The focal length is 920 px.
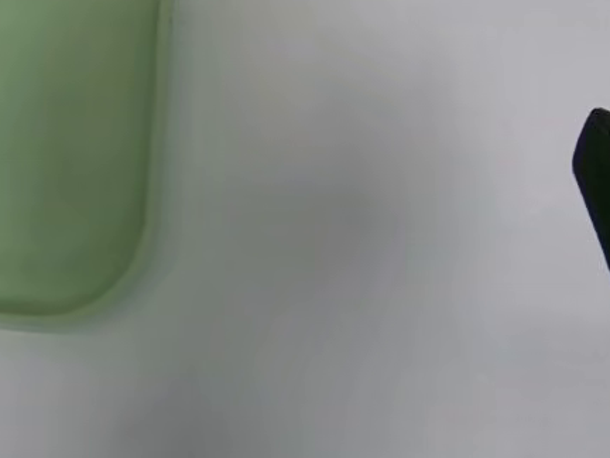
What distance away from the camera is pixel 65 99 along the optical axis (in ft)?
0.949

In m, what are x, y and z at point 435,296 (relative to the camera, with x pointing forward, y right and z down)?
(0.273, 0.035, 0.019)

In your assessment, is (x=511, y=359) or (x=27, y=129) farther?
(x=27, y=129)

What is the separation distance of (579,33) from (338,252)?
93 mm

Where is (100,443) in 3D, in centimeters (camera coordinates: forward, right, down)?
(27.8, -6.3, 6.6)

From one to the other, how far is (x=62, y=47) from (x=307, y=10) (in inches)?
3.16

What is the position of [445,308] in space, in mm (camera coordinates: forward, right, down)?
(272, 38, 22)

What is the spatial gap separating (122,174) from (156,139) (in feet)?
0.051

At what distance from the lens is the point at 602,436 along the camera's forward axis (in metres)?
0.264

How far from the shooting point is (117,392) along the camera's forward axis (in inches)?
10.98

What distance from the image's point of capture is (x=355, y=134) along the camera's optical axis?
280mm

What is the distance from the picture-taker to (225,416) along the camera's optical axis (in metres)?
0.275

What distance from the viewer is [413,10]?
0.282 meters

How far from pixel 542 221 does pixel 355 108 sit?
0.202 ft

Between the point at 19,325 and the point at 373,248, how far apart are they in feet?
0.371

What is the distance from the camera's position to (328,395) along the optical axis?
0.895 ft

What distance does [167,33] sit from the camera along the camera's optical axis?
0.944 ft

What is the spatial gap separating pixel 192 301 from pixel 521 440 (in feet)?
0.326

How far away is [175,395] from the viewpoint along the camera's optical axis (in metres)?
0.277
